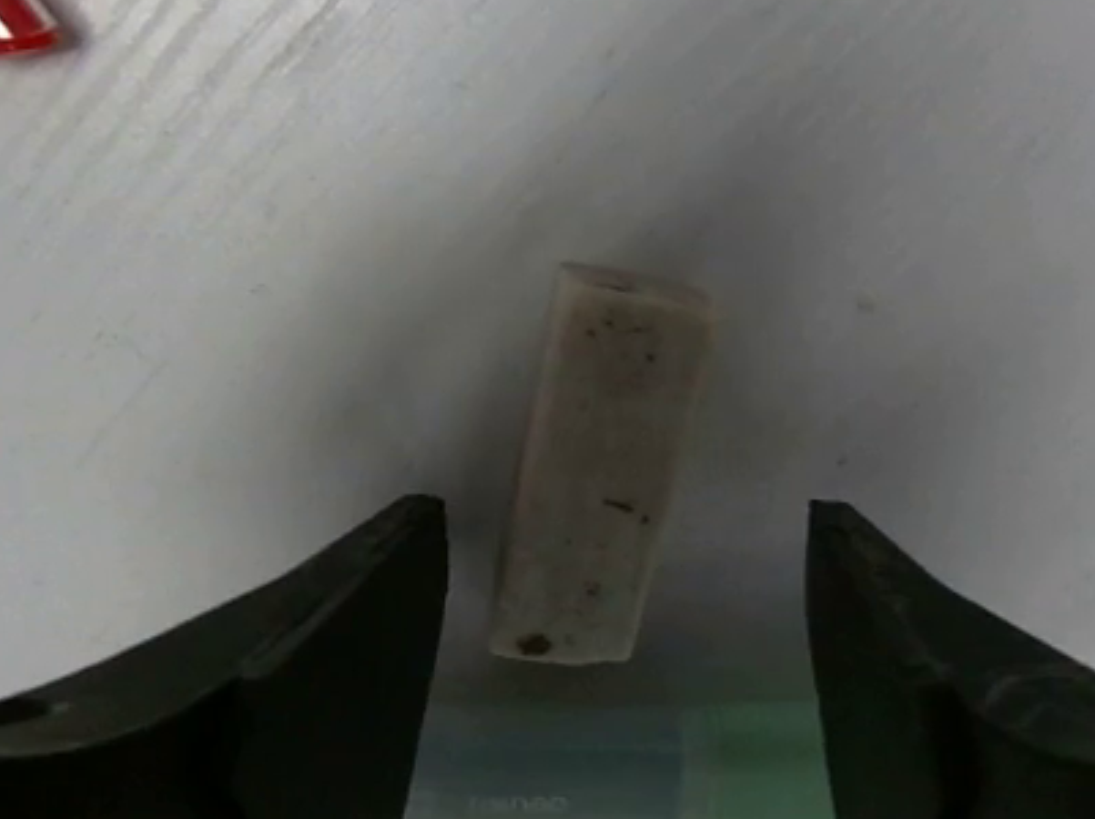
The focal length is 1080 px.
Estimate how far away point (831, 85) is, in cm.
13.7
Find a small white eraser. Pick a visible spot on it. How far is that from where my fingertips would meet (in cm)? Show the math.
Where the fingertips would meet: pixel (620, 524), depth ≈ 14.9 cm
Small white eraser: pixel (599, 454), depth ≈ 14.0 cm
Forward = object depth - fingertip depth = 14.0 - 14.9 = -0.9 cm
Right of the fingertips ≈ -0.2 cm
Down from the fingertips ≈ -1.0 cm
Distance = √(forward² + right² + down²) = √((-0.9)² + (-0.2)² + (-1.0)²) = 1.4 cm
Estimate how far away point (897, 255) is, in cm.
14.6
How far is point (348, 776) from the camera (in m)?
0.107
